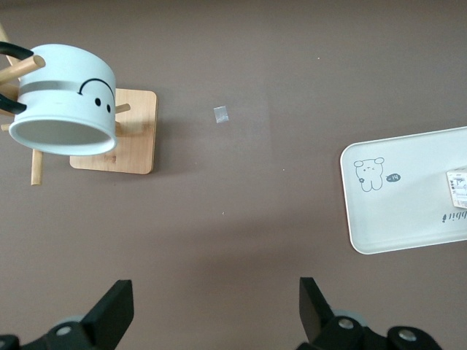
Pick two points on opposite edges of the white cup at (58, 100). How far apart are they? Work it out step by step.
Physical size ≈ 12.1 cm
Opposite edges: (58, 44), (58, 154)
Apparent size = 154 − 44 = 110 px
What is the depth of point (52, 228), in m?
0.552
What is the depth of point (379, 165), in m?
0.551
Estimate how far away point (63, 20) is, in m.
0.538
